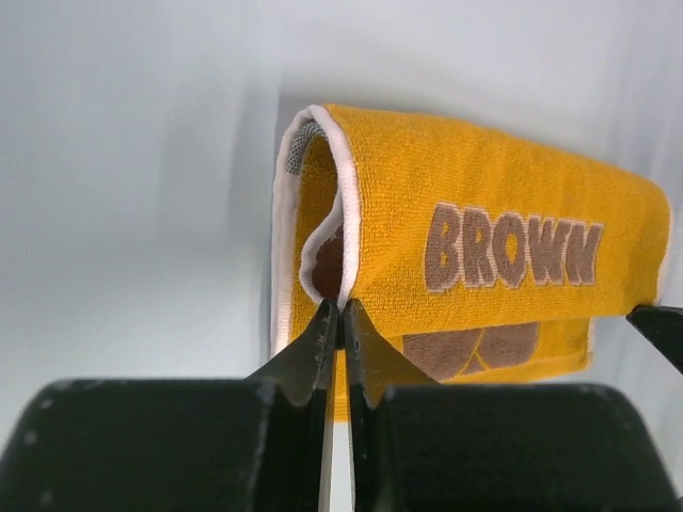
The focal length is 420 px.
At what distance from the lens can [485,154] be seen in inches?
7.10

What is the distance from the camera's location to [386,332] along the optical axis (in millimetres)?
164

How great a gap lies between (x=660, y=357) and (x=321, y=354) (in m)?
0.438

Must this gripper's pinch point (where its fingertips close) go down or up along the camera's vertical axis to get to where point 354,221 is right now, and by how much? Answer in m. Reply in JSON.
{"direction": "up", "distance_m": 0.031}

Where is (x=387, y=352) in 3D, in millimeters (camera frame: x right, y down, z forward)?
(10, 21, 95)

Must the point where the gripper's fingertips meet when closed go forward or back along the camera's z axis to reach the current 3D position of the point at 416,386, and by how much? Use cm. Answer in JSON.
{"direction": "back", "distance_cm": 11.5}

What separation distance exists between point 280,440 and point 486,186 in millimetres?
166

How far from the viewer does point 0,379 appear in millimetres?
139

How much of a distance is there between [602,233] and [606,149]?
0.074 meters

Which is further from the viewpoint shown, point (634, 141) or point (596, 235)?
point (634, 141)

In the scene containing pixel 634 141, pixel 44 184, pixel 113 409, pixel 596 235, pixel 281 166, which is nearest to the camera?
pixel 113 409

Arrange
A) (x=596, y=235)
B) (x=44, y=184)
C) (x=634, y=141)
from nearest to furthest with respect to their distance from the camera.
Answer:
(x=44, y=184), (x=596, y=235), (x=634, y=141)

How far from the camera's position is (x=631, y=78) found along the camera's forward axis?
10.83 inches

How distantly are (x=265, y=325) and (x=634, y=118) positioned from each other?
0.288 m

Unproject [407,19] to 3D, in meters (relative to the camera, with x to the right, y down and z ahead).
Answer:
(0.028, -0.106, 0.184)

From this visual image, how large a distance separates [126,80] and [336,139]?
0.237 feet

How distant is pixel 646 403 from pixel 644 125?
0.895 ft

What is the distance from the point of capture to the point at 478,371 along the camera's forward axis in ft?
0.781

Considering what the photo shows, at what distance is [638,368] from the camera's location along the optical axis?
37.7 cm

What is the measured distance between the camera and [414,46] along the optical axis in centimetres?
18.8

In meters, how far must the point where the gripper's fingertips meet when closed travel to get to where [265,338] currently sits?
0.051

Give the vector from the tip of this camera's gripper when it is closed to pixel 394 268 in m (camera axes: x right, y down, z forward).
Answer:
(0.021, -0.014, 0.012)

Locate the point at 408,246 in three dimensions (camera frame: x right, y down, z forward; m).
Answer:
(0.025, -0.005, 0.163)

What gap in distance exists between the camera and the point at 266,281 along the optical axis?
17.8 centimetres

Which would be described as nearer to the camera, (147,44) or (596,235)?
(147,44)

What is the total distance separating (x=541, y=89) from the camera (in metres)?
0.235
